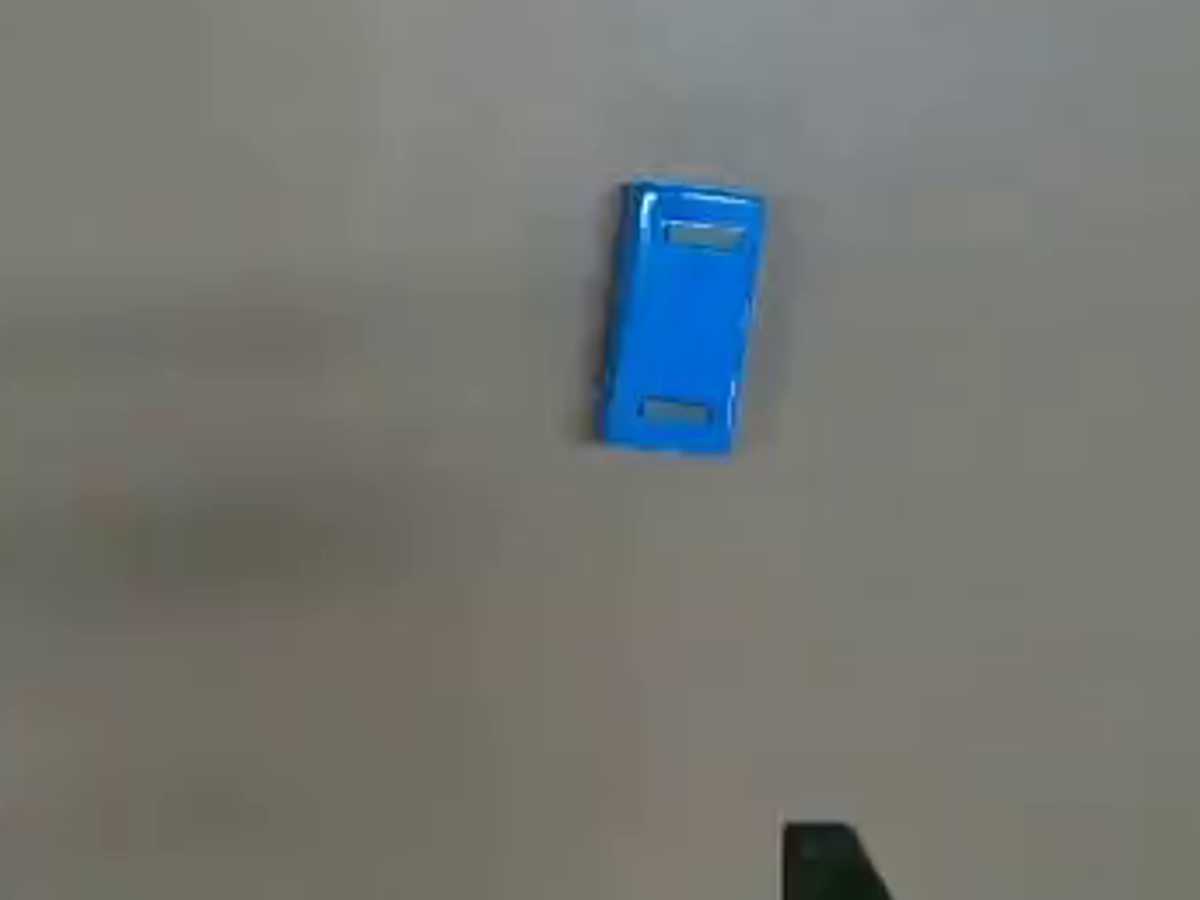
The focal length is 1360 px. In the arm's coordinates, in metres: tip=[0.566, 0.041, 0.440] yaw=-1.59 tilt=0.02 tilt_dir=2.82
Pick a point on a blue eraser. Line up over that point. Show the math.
Blue eraser: pixel (683, 320)
Where the gripper would land: (461, 347)
Error right in the image ≈ 0.091 m
Error up in the image ≈ 0.015 m
Image right, in the arm's axes = (cos(yaw), sin(yaw)) = (cos(-1.59), sin(-1.59)) = (-0.019, -1.000)
Image up, in the arm's axes = (-sin(yaw), cos(yaw)) = (1.000, -0.019)
Move = error right × image right + error up × image up = 0.091 × (-0.019, -1.000) + 0.015 × (1.000, -0.019) = (0.013, -0.091) m
Target = tip + move = (0.566, 0.041) + (0.013, -0.091) = (0.579, -0.050) m
Length of the move = √(0.013² + (-0.091)²) = 0.092 m
Lined up to begin with (within 0.02 m)? 0.092 ≥ 0.02, so no
